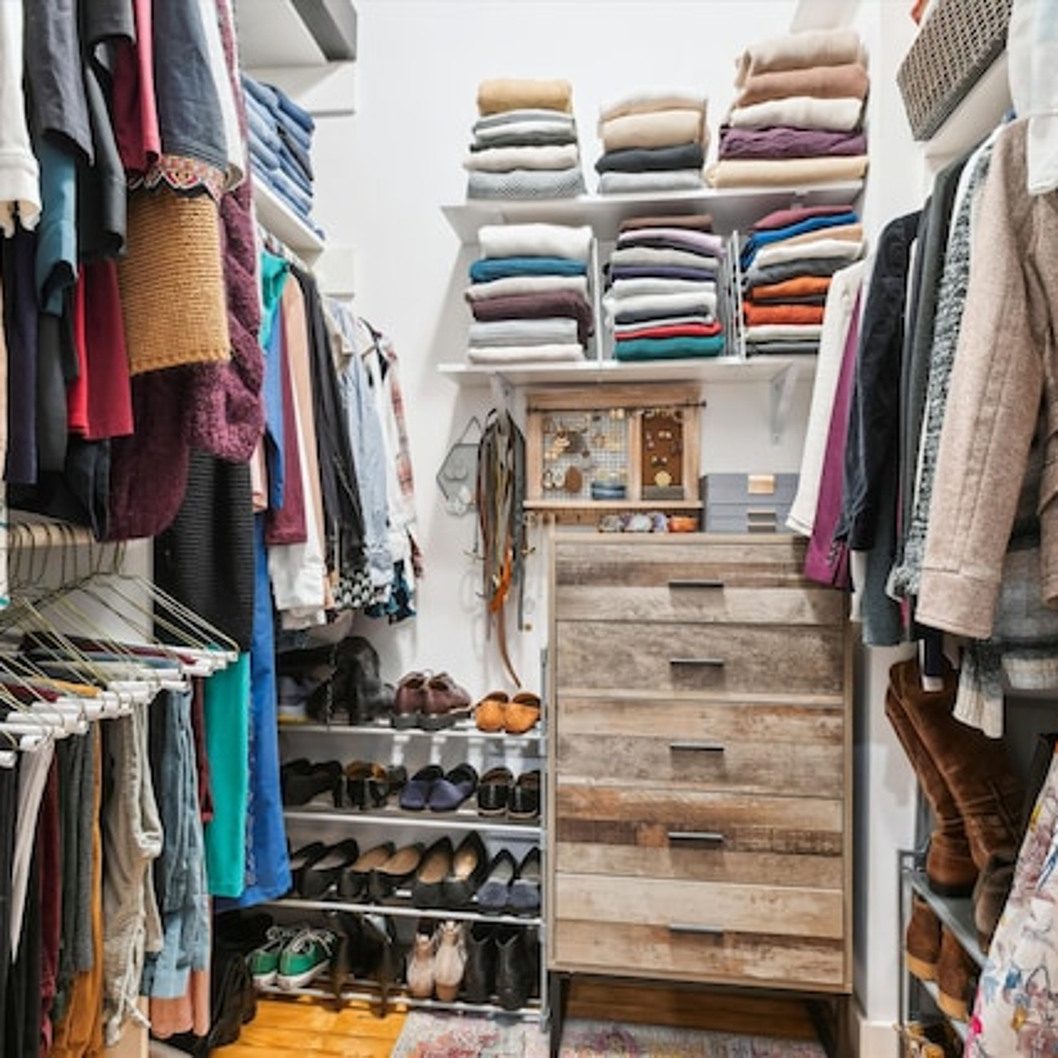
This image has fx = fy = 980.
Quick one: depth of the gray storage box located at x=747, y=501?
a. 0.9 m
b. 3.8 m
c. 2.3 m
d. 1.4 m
c

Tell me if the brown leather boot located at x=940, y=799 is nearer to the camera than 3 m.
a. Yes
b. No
a

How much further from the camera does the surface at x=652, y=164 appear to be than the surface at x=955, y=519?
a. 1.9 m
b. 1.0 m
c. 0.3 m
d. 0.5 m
b

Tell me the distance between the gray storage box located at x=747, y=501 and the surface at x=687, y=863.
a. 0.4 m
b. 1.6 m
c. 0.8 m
c

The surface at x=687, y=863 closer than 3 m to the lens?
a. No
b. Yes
b

